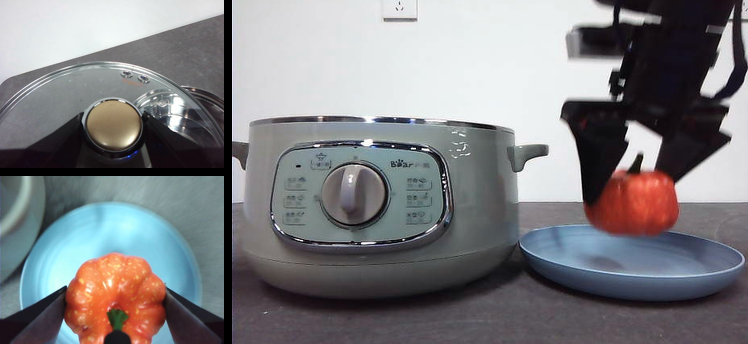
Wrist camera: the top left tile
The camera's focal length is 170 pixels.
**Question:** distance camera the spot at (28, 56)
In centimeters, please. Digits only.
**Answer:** 76.1

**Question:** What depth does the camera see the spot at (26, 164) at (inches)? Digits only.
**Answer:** 2.2

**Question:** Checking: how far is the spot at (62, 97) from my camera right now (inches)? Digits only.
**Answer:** 7.2

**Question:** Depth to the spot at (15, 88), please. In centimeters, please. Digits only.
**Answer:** 74.6

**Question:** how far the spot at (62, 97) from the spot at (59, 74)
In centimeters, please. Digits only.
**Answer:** 3.0

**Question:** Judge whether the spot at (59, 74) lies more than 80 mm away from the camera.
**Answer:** Yes

